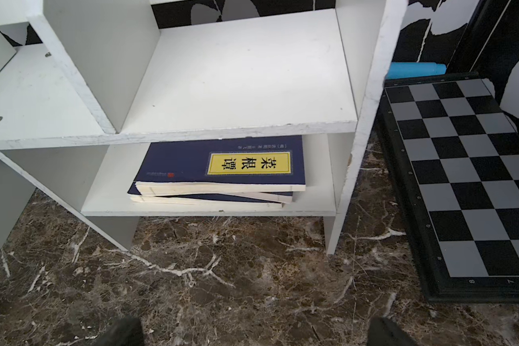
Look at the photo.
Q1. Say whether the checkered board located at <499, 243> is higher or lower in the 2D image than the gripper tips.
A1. higher

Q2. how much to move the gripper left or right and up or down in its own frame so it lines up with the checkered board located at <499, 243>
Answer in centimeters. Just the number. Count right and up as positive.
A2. 29.9, -12.6

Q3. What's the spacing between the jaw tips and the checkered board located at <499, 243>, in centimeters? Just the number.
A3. 37.9

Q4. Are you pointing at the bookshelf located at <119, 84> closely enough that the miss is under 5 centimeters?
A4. no

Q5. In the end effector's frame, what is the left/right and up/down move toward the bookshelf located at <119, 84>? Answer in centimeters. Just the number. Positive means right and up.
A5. -10.8, 5.1

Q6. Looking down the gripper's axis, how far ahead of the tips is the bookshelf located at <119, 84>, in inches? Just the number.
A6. 6.4

